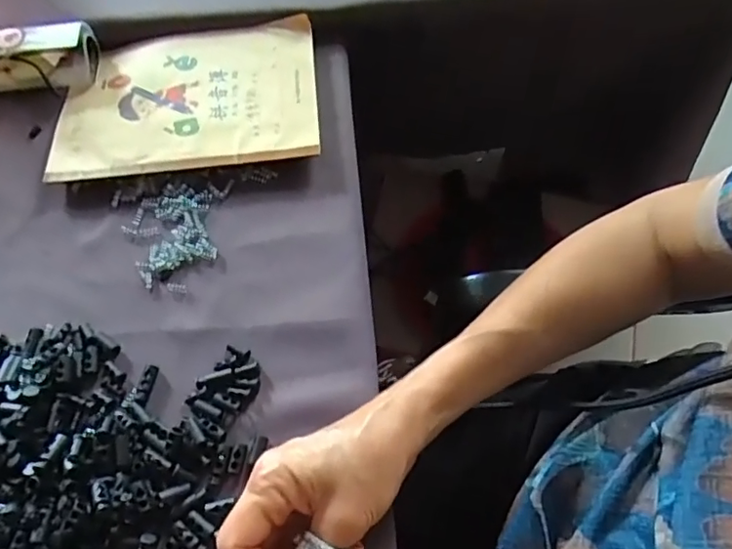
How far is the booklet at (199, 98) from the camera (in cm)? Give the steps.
Edge pixels: (54, 127), (317, 98)
Actual span ~ 21.3 cm
Apparent span = sqrt((317 - 54)**2 + (127 - 98)**2) = 265 px
Focal length ~ 550 px
Depth = focal length * actual span / apparent span = 550 * 21.3 / 265 = 44.2 cm
